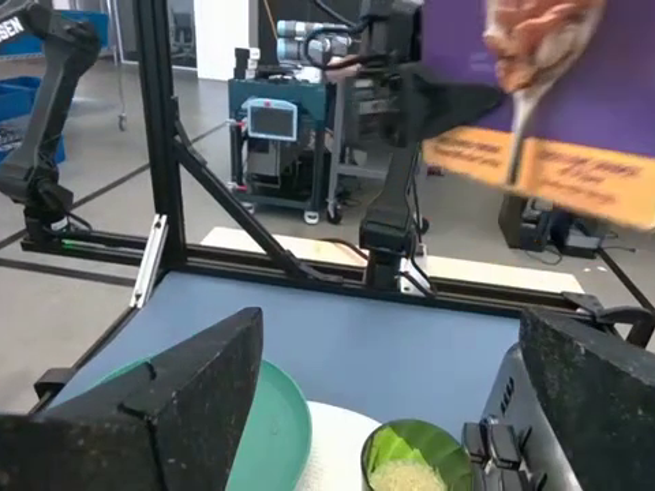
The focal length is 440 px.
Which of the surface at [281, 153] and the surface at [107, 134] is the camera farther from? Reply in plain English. Of the surface at [281, 153] and the surface at [107, 134], the one with the larger depth is the surface at [107, 134].
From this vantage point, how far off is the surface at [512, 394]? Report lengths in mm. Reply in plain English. From the lens, the surface at [512, 394] is about 366 millimeters away.
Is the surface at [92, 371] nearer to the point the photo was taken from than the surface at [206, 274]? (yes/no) yes
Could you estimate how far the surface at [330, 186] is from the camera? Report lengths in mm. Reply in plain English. The camera's distance to the surface at [330, 186] comes out to 3012 millimeters.
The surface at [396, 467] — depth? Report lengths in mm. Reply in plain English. The distance between the lens and the surface at [396, 467] is 379 millimeters.
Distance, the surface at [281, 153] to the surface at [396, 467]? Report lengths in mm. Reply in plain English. The surface at [396, 467] lies at a distance from the surface at [281, 153] of about 2732 millimeters.
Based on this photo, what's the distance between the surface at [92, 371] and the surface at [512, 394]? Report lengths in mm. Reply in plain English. The surface at [92, 371] and the surface at [512, 394] are 484 millimeters apart.
